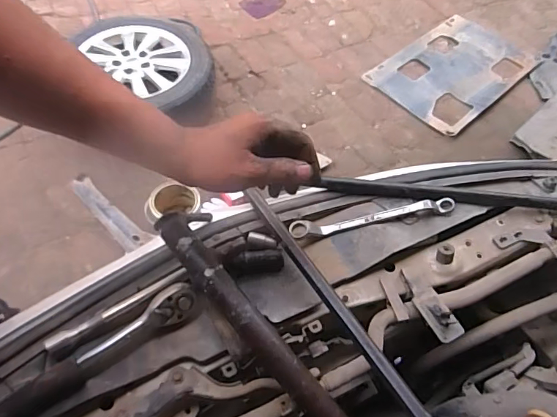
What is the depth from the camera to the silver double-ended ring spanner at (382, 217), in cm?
61.6
